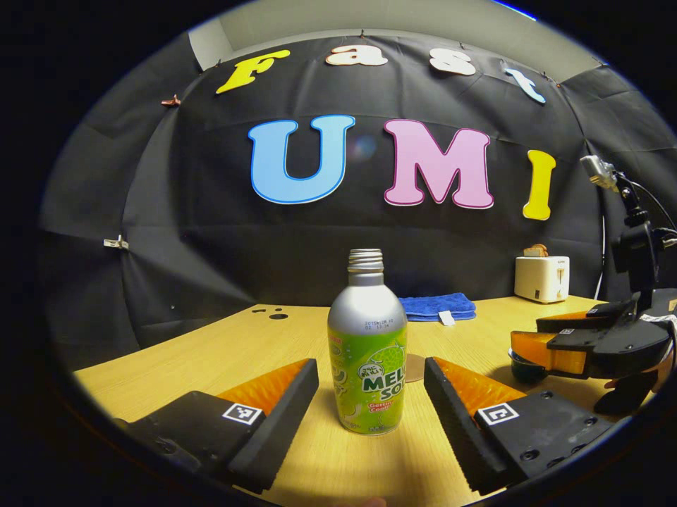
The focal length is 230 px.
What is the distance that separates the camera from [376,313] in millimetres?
138

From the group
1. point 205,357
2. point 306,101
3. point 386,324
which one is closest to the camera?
point 386,324

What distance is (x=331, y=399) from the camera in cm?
21.6

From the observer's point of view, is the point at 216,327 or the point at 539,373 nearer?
the point at 539,373

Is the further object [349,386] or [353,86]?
[353,86]

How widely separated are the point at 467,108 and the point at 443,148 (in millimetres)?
214

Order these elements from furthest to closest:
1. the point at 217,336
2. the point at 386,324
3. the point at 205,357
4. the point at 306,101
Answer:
the point at 306,101 > the point at 217,336 > the point at 205,357 > the point at 386,324

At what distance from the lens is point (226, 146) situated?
54.8 cm

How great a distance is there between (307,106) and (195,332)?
0.72 m

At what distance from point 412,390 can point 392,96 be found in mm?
760

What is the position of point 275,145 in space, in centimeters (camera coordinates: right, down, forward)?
(-18.3, -33.4, 53.9)

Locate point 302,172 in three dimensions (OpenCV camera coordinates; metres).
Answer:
(-0.100, -0.238, 0.547)

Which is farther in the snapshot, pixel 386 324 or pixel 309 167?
pixel 309 167

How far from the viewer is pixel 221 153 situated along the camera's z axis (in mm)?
552

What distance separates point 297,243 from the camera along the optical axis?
593 millimetres

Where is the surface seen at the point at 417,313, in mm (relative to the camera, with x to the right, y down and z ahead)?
(185, 165, 497)

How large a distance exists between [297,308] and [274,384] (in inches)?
21.52

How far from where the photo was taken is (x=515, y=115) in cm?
44.5

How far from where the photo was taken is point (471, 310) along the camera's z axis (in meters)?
0.48

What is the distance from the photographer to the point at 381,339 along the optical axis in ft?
0.44

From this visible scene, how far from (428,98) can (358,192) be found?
410mm

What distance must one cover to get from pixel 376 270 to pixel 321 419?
194mm

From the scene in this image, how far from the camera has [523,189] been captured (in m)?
0.50
